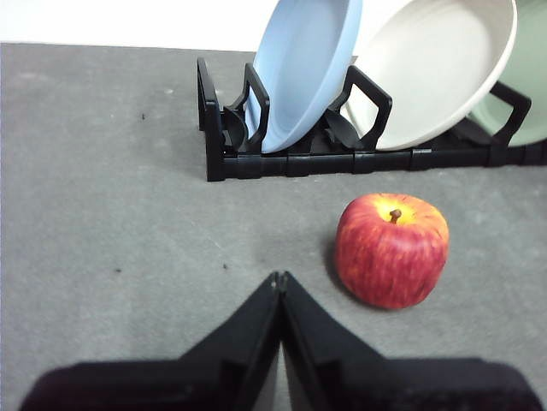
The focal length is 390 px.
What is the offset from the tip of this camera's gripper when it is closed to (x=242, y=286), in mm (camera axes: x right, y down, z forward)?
(-26, 30, 141)

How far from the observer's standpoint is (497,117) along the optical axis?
487 millimetres

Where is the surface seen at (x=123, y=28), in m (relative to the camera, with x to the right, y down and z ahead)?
(-0.260, -0.295, 0.648)

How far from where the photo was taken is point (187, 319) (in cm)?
24.8

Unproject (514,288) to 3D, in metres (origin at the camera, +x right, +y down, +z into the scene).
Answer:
(0.178, 0.063, 0.295)

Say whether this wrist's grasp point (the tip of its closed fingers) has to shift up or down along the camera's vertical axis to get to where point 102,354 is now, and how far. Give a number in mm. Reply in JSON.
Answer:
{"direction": "down", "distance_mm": 58}

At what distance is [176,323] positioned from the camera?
0.244 meters

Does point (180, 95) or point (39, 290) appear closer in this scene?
point (39, 290)

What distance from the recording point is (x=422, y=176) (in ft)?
1.374

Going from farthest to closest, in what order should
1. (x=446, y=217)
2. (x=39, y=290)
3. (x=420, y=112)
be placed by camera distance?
(x=420, y=112)
(x=446, y=217)
(x=39, y=290)

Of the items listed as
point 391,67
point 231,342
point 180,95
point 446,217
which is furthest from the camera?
point 180,95

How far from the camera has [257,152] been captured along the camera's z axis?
380 mm

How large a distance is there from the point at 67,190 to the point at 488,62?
393mm

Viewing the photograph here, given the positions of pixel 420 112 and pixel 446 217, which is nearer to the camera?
pixel 446 217

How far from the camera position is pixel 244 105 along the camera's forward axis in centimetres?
45.7

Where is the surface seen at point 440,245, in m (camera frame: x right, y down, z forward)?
(0.097, 0.024, 0.234)

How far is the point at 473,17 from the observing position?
15.67 inches

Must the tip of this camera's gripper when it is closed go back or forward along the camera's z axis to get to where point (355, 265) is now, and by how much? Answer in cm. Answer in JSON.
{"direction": "forward", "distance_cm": 11.4}

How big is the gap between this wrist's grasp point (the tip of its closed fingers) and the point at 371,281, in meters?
0.128

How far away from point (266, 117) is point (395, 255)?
7.39 inches

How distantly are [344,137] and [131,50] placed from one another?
0.425 metres

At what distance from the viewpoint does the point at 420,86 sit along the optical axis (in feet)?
1.386

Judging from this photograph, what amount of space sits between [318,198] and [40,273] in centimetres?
23.0

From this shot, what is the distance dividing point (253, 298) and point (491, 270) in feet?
0.881

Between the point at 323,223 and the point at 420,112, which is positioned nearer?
the point at 323,223

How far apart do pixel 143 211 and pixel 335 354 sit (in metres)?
0.279

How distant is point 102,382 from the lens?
5.3 cm
